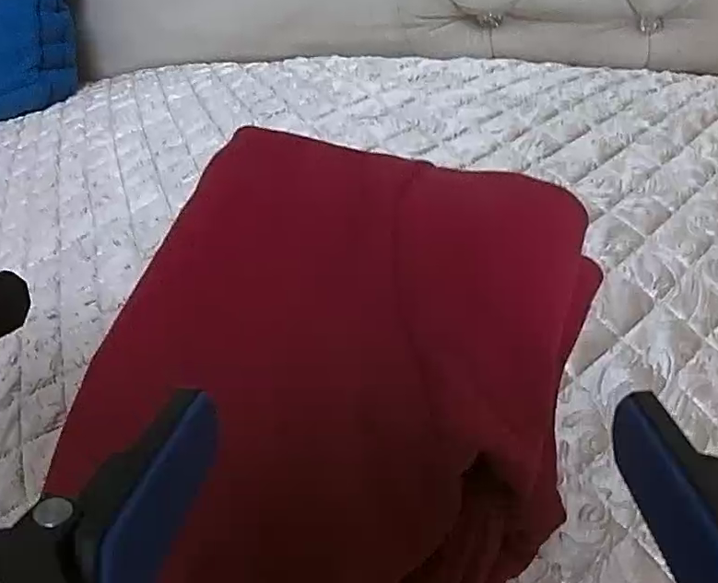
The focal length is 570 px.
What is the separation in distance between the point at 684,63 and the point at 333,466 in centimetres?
48.5

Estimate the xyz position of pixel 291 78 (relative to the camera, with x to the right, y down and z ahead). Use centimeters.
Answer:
(-6.7, -20.0, 50.5)

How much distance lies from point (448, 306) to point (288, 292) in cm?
6.1

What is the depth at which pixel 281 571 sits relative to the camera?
14.2cm

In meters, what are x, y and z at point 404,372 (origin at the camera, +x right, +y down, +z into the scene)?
(0.014, 0.026, 0.178)

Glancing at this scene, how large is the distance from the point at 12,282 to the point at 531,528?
187 mm

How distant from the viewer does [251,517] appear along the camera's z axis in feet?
0.504

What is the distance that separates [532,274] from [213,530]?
0.141m

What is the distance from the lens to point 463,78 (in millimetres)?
454

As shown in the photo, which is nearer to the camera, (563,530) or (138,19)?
(563,530)

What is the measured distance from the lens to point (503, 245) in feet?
0.696

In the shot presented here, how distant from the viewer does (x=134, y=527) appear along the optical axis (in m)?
0.079

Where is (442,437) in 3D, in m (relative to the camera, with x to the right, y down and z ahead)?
(0.023, 0.043, 0.157)

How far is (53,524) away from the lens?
0.073 m

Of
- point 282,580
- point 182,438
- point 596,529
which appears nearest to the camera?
point 182,438

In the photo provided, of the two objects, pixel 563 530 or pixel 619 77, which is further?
pixel 619 77

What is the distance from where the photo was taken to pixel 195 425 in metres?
0.106

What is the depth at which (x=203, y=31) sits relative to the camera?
58.3 centimetres

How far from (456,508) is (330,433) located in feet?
0.145

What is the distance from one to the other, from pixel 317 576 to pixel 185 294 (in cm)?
12.7

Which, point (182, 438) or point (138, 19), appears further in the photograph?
point (138, 19)

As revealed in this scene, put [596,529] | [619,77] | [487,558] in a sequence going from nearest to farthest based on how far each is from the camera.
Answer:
1. [487,558]
2. [596,529]
3. [619,77]

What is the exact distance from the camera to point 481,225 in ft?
0.730
